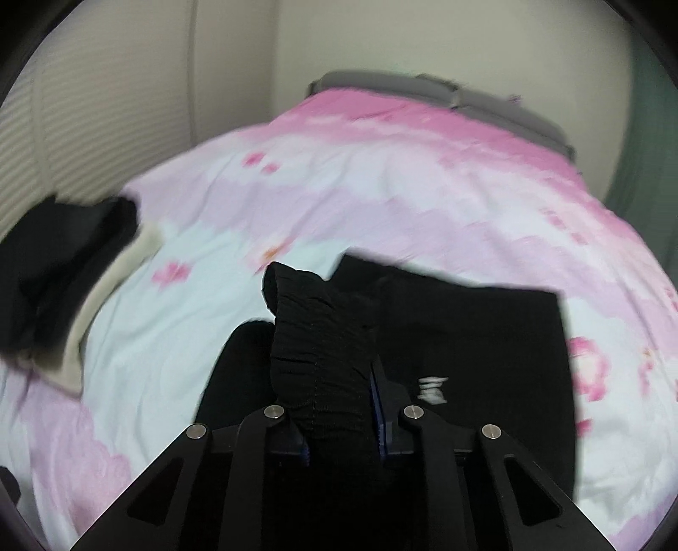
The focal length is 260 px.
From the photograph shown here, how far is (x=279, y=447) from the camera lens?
0.202 feet

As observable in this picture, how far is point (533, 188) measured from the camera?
493 millimetres

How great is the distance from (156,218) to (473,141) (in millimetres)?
1124

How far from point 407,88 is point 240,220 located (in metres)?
1.57

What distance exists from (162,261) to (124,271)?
0.05m

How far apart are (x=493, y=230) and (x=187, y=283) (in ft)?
1.26

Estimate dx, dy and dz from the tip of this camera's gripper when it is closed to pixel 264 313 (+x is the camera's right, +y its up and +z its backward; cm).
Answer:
(-6.9, 1.7, -8.8)

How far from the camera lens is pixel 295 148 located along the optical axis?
52.6 centimetres

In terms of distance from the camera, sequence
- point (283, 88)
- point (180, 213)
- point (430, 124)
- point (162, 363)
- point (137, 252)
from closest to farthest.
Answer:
point (162, 363) < point (137, 252) < point (180, 213) < point (430, 124) < point (283, 88)

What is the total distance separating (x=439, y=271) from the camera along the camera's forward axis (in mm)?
246

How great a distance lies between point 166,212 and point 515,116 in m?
1.91

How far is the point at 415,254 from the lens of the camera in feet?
0.87

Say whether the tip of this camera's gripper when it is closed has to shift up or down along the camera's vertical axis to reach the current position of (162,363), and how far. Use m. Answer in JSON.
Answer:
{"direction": "down", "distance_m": 0.024}

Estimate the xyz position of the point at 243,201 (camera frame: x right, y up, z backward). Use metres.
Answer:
(-0.146, 0.131, -0.349)

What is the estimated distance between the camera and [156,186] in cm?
39.7

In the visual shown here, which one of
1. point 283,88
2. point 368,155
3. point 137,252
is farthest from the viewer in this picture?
point 283,88

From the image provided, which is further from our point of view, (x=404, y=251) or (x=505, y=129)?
(x=505, y=129)

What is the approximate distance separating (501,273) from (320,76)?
2.06m

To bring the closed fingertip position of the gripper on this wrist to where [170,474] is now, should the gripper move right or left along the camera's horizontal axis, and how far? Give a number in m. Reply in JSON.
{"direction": "left", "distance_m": 0.045}

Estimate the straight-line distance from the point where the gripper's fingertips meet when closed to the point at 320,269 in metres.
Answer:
0.13

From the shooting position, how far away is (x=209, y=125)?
1178mm

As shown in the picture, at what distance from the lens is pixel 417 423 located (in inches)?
2.72

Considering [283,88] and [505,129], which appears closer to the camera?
[505,129]

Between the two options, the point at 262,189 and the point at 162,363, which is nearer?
the point at 162,363

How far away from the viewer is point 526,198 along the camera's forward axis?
1.358ft

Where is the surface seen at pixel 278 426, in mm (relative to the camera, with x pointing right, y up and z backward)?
(-19, -41, -69)

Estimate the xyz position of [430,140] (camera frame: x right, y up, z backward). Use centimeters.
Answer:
(31.0, 53.0, -77.0)
